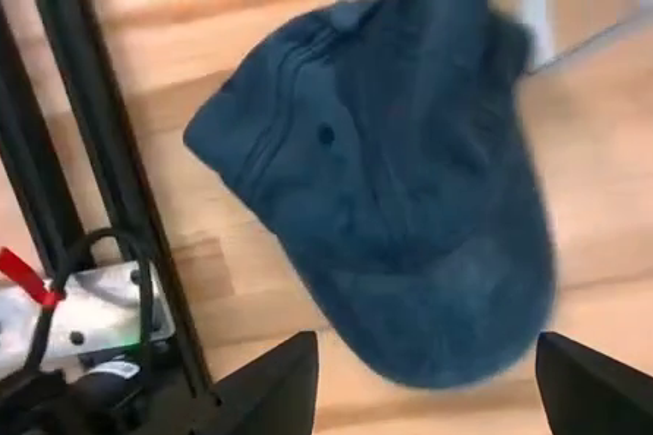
Query: How far should you strafe to line up with the cap? Tell me briefly.
Result: Looks like 5 mm to the left.
Query: How far off is the cap from whoever took this picture? Answer in a sentence.
Result: The cap sits about 230 mm away.
